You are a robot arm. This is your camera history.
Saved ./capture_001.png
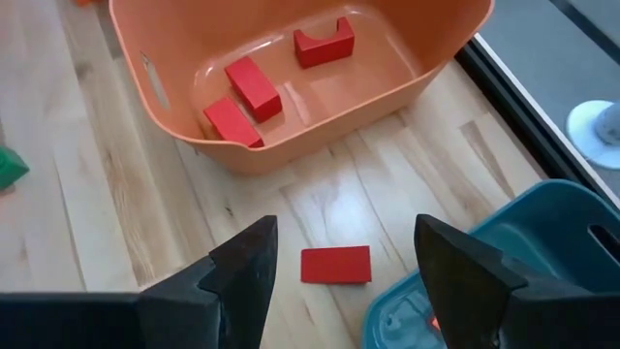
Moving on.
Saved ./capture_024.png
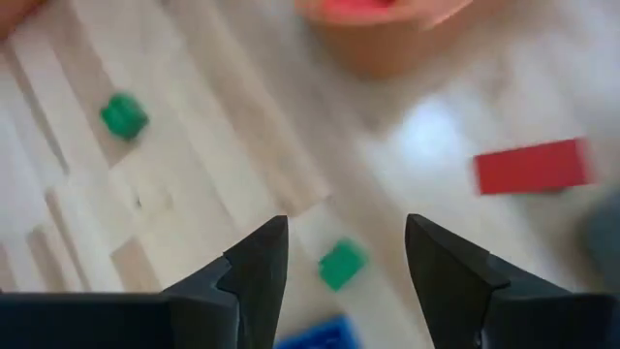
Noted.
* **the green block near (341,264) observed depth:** 23.1 centimeters.
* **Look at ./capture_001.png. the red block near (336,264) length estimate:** 6.4 centimeters.
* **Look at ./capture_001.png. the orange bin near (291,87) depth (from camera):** 34.6 centimeters.
